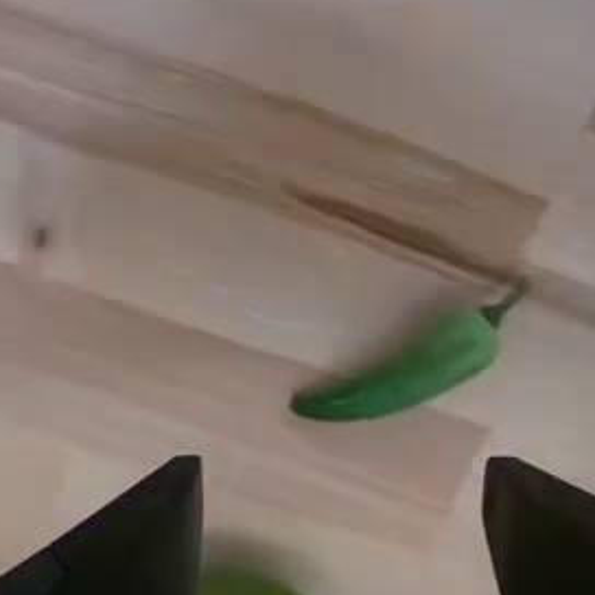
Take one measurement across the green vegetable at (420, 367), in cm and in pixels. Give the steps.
True size ≈ 1.3 cm
Opposite edges: (410, 347), (435, 395)
Size in the image = √((435 − 410)² + (395 − 347)²) = 54 px
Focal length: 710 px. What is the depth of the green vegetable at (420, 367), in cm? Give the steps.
Depth = focal length × true size ÷ size in the image = 710 × 1.3 ÷ 54 = 17.1 cm
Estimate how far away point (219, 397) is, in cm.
18.5
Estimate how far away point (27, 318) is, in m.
0.178
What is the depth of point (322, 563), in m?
0.205
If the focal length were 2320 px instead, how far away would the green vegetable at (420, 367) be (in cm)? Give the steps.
Depth = focal length × true size ÷ size in the image = 2320 × 1.3 ÷ 54 = 55.9 cm
